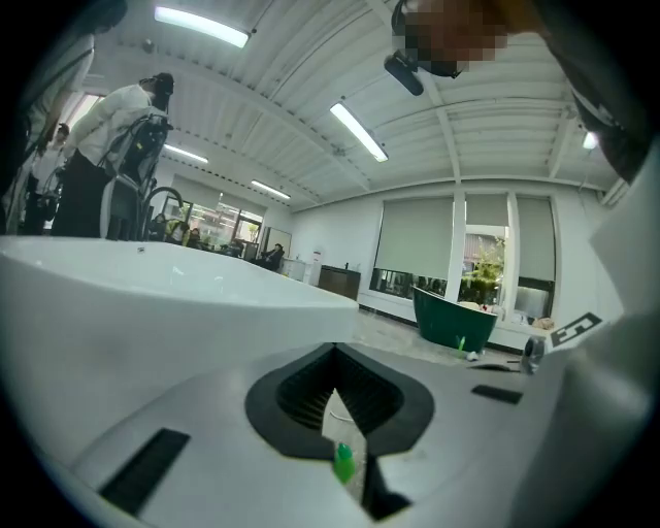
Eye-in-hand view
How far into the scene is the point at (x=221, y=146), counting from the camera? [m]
2.593
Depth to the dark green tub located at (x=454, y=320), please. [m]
1.517
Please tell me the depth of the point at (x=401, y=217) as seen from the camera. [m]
3.039
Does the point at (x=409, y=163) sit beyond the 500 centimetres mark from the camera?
Nope.
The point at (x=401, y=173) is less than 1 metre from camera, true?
Nope.
